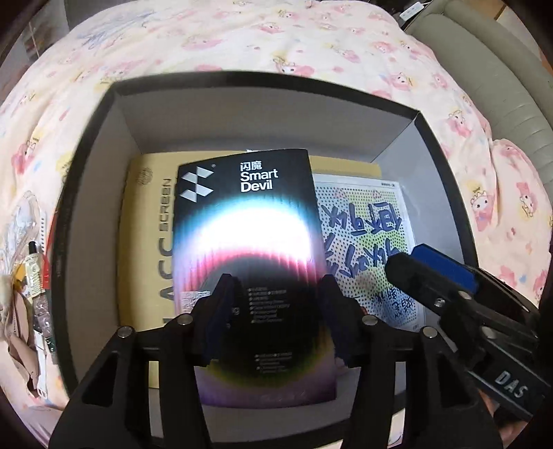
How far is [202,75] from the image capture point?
0.389 ft

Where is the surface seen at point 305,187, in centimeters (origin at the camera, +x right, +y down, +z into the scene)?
(2.1, -2.6, 14.1)

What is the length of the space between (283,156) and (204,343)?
128mm

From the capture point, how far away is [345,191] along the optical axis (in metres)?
0.185

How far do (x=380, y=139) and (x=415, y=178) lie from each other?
59 millimetres

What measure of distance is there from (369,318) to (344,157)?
19.8 cm

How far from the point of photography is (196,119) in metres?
0.155

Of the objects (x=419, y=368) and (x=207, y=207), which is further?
(x=207, y=207)

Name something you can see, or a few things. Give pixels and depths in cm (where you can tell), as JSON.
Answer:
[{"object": "Smart Devil carton", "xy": [248, 214], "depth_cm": 13.6}, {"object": "pink bedspread", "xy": [241, 42]}, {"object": "black box", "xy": [86, 180]}, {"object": "yellow packet", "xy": [145, 221], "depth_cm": 14.8}]

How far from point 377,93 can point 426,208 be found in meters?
0.266

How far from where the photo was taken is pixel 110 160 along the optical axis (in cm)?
12.2

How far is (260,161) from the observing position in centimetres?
14.6

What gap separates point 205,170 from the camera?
145mm

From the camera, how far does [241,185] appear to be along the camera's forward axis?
14.1 cm

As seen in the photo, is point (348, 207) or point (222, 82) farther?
point (348, 207)

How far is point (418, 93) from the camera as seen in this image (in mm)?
329

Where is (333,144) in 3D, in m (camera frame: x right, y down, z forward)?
(0.062, -0.086, 0.208)
